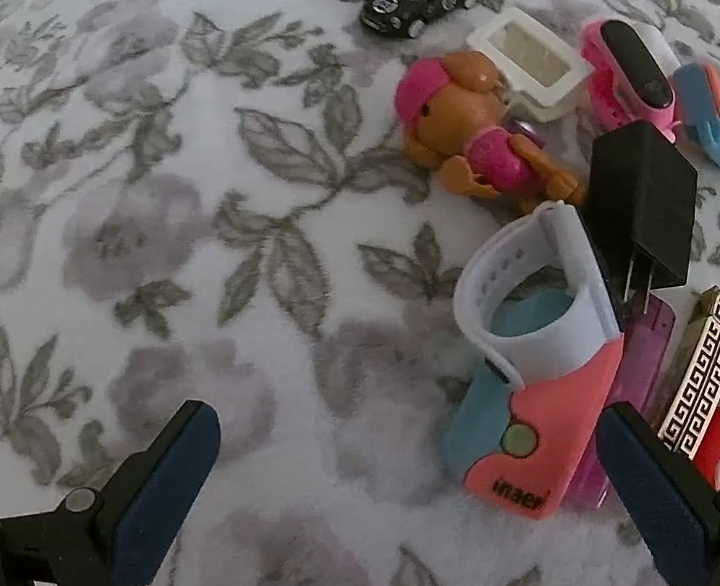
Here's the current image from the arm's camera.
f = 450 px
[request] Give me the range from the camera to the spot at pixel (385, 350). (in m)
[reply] Approx. 0.148 metres
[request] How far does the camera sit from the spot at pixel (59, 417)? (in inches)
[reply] Approx. 5.7 inches
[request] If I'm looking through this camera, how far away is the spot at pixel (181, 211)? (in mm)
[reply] Approx. 169 millimetres
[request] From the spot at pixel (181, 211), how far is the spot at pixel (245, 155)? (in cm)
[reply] Approx. 3.5 centimetres
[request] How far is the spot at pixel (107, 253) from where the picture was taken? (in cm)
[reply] Approx. 16.5 centimetres
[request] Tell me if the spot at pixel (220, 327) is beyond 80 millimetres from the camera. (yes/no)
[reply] Yes
